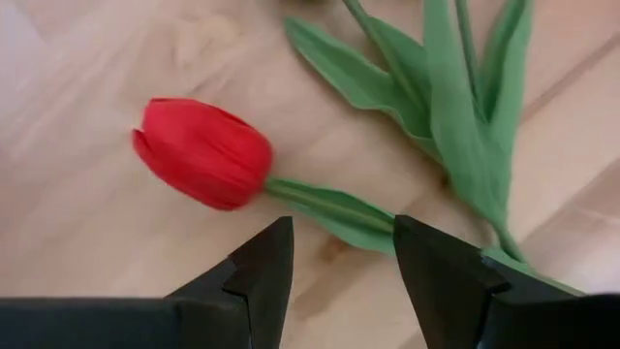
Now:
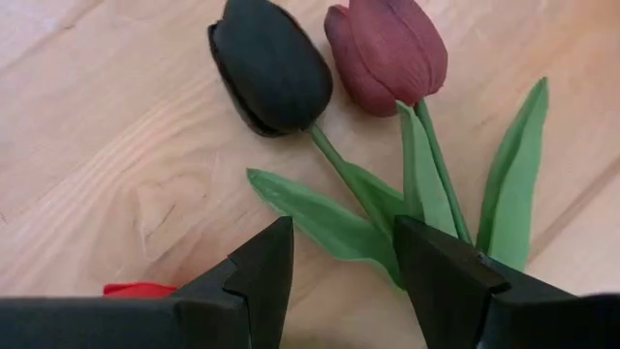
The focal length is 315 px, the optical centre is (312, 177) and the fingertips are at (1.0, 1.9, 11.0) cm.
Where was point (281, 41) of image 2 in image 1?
out of view
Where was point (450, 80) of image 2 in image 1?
out of view
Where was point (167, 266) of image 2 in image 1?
[202, 96]
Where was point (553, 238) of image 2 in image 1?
[546, 104]
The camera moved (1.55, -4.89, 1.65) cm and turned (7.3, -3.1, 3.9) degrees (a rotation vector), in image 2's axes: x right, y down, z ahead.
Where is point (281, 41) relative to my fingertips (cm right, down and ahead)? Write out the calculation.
Same point in image 1: out of view, so can't triangulate
Estimated depth ≈ 9.9 cm
Right of the camera = (x − centre x) × depth ÷ focal length = (281 − 312) × 9.9 ÷ 315 = -1.0 cm
Down from the camera = (y − centre y) × depth ÷ focal length = (41 − 177) × 9.9 ÷ 315 = -4.3 cm
Offset = (right, down, depth) − fingertips = (-1.0, -4.3, 9.9) − (1.0, 1.9, 11.0) = (-2.0, -6.2, -1.1) cm
Would the fingertips close on that exact spot? no
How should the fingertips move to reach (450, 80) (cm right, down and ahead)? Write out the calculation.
Same point in image 1: out of view, so can't triangulate
Estimated depth ≈ 13.5 cm
Right of the camera = (x − centre x) × depth ÷ focal length = (450 − 312) × 13.5 ÷ 315 = 5.9 cm
Down from the camera = (y − centre y) × depth ÷ focal length = (80 − 177) × 13.5 ÷ 315 = -4.2 cm
Offset = (right, down, depth) − fingertips = (5.9, -4.2, 13.5) − (1.0, 1.9, 11.0) = (4.9, -6.1, 2.5) cm
Would the fingertips close on that exact spot? no
